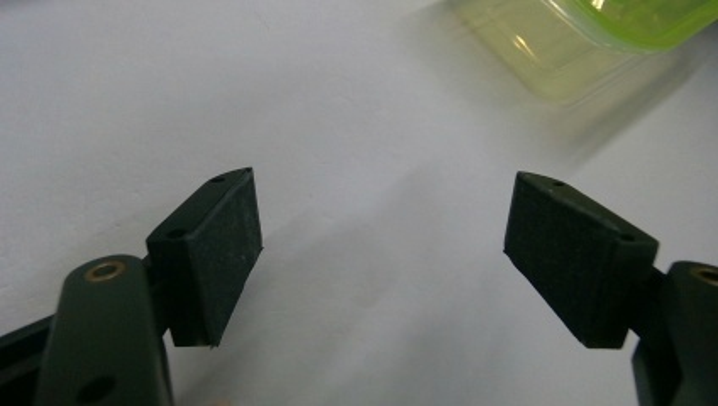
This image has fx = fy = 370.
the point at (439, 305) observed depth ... 13 cm
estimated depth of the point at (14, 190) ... 11 cm
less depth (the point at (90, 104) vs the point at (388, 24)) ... the point at (90, 104)
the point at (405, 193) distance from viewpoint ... 14 cm
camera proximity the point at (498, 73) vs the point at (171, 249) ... the point at (171, 249)
